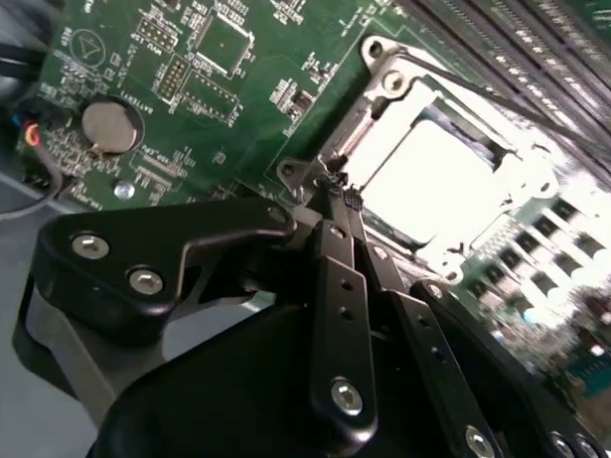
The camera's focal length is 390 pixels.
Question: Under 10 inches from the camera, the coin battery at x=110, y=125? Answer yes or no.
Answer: Yes.

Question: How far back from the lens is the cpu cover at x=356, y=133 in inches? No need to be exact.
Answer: About 6 inches.

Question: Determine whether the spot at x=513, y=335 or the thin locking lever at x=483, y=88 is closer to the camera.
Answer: The thin locking lever at x=483, y=88 is nearer the lens.

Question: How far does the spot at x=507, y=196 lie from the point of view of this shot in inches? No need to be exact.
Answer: Looks like 6 inches.

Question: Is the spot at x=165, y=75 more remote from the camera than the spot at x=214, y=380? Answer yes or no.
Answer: Yes.

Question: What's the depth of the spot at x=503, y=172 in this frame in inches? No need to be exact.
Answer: Close to 6 inches.

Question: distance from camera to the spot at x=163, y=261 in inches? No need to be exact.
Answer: I'd estimate 3 inches.

